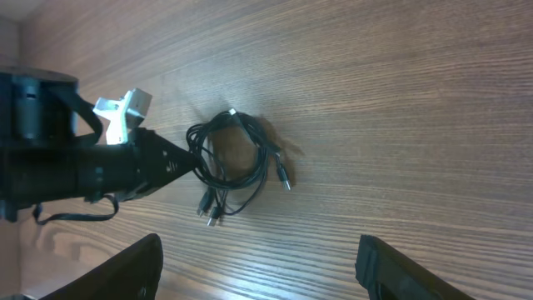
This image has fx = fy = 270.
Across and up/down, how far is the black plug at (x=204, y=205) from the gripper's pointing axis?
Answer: 9.0 cm left / 17.3 cm down.
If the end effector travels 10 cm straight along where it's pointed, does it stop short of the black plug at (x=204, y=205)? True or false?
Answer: True.
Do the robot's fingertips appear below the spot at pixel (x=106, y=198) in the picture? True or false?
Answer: True.
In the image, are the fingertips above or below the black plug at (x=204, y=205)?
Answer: Below.
